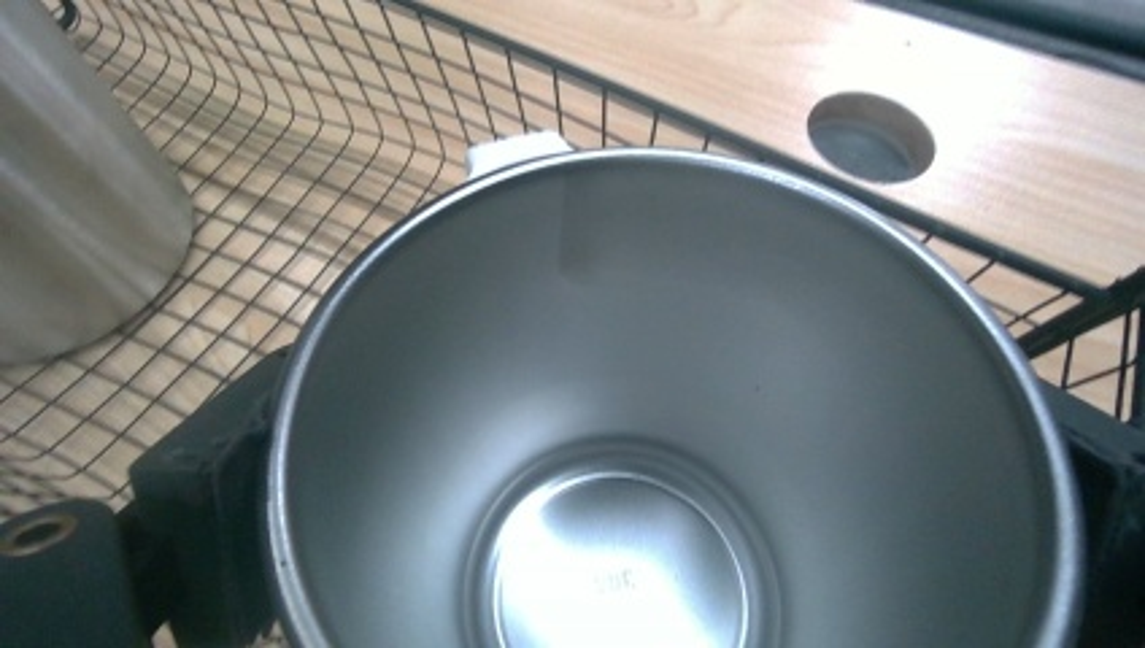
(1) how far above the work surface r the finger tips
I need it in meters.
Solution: 0.069 m
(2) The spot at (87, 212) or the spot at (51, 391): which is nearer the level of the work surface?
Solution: the spot at (51, 391)
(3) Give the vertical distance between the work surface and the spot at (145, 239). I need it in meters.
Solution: 0.020 m
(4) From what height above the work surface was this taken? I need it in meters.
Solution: 0.171 m
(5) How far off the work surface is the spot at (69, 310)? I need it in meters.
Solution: 0.019 m
